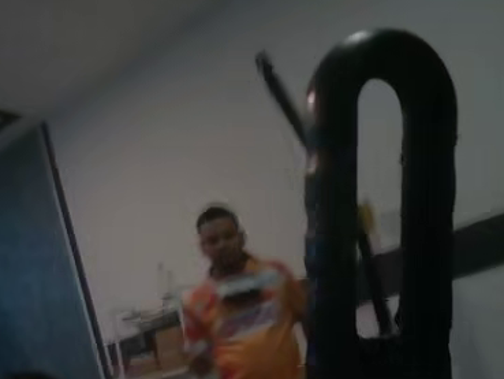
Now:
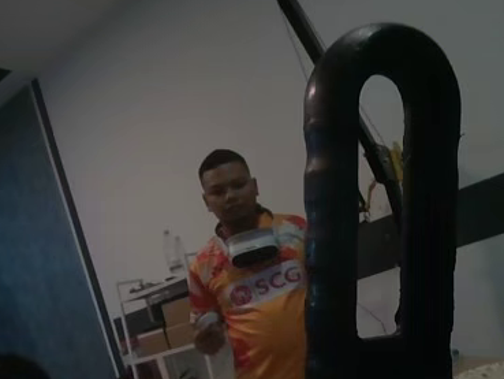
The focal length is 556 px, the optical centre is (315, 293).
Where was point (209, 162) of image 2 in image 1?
[205, 216]
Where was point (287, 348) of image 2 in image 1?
[267, 373]
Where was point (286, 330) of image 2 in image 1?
[266, 358]
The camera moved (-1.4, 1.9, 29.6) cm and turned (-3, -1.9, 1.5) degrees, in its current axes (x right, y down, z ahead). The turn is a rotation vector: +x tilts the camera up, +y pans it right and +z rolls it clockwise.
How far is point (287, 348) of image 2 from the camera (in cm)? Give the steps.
Match in image 1: (267, 373)
Lens distortion: small
Corrected for the turn = (267, 373) rotated by (3, 1.9, -1.5) degrees = (287, 344)
Parallax in y = 344 - 348 = -4 px, too small to triangulate
Depth by eye ~ 151.2 cm
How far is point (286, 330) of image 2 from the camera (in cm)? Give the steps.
Match in image 1: (266, 358)
Lens distortion: small
Corrected for the turn = (266, 358) rotated by (3, 1.9, -1.5) degrees = (286, 330)
Parallax in x = 286 - 286 = 0 px, too small to triangulate
Depth by eye ~ 151.1 cm
